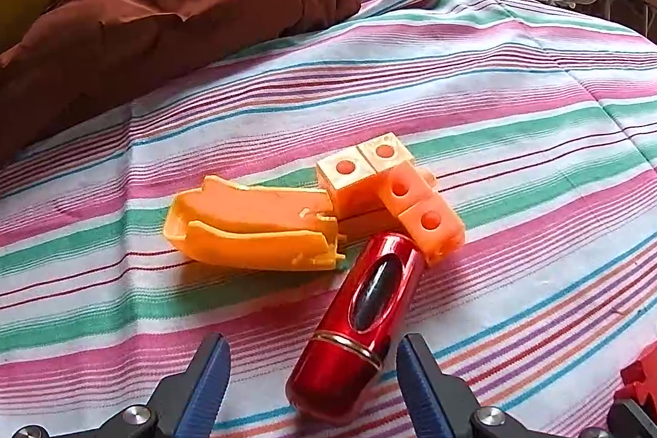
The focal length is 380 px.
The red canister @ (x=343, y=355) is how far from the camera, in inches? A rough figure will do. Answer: I'd estimate 4 inches.
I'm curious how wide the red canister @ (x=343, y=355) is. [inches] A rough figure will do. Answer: About 1 inch.
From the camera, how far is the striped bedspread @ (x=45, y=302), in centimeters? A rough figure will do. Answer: That's 15 centimeters.
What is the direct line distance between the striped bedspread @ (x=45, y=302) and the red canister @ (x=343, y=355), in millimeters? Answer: My estimate is 138 millimeters.
